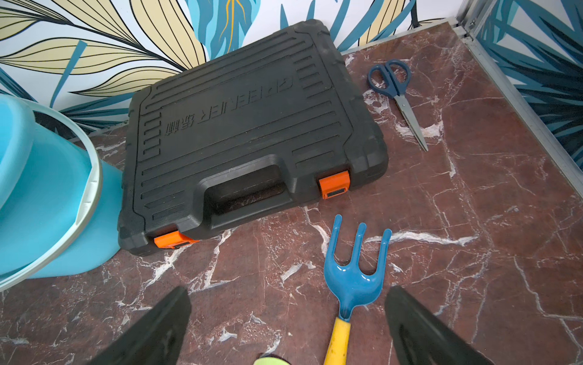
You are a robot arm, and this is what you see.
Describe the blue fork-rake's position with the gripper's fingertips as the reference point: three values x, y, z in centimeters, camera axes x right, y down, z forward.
(8.7, 7.4, 15.7)
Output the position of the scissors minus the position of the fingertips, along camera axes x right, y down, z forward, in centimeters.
(18.1, -19.2, 24.5)
